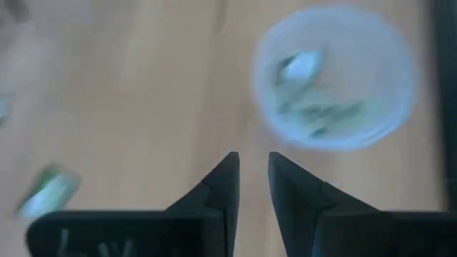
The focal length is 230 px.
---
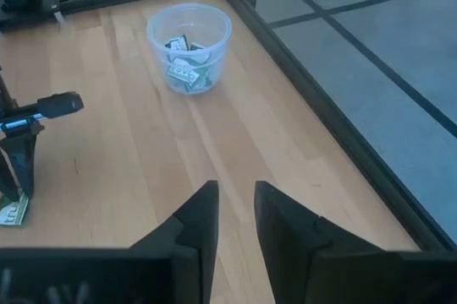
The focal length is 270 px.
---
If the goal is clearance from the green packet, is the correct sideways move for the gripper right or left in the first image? Right.
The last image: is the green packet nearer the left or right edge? Left.
